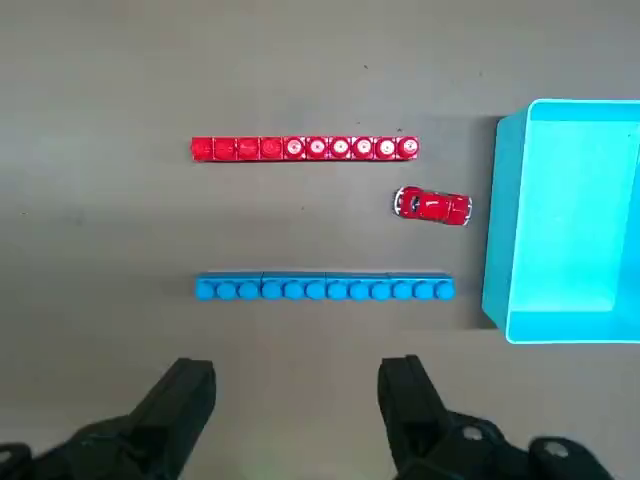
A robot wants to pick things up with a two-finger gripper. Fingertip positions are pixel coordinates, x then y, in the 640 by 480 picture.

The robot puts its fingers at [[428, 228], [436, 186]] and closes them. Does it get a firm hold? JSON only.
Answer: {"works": true}

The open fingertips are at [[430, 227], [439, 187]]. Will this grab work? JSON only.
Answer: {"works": true}

